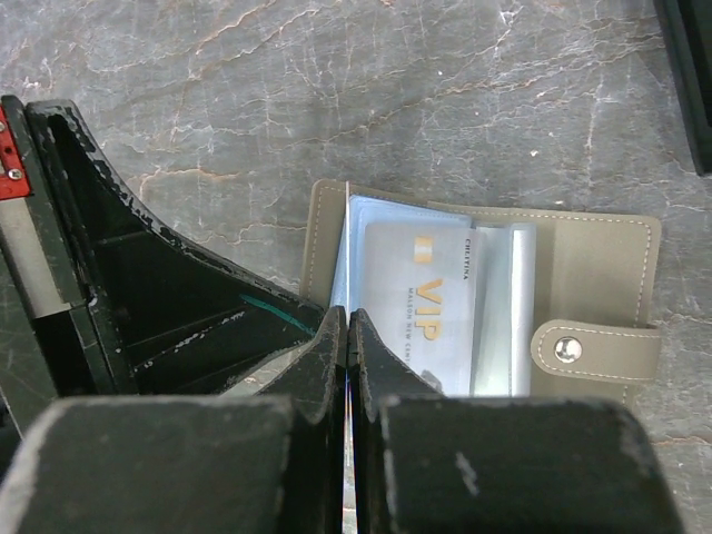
Input: Let me check the distance from the white credit card at <421, 300> to the point at <445, 356>.
Output: They're about 1.0 in apart.
Input: What's the distance from my viewpoint to the white credit card at <421, 300>?
Output: About 6.6 in from the camera.
Input: For my depth test, please say which of the point at <666, 98> and the point at <369, 381> is the farther object.
Output: It would be the point at <666, 98>.
